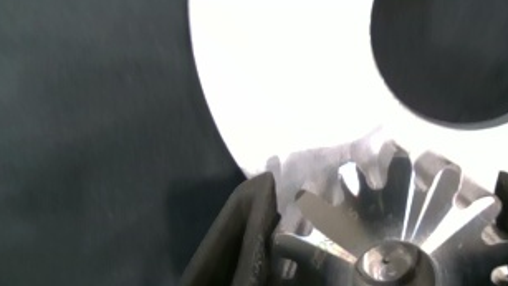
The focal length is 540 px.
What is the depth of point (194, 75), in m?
0.14
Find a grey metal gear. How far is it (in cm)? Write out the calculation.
Position in the image: (399, 252)
Endpoints: (282, 267), (506, 281)
Span in pixels = √((506 − 282)² + (281 − 267)²) = 224 px
True span ≈ 4.3 cm
Depth = focal length × true span / span in pixels = 540 × 4.3 / 224 = 10.4 cm
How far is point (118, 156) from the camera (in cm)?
14.9
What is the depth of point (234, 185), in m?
0.15
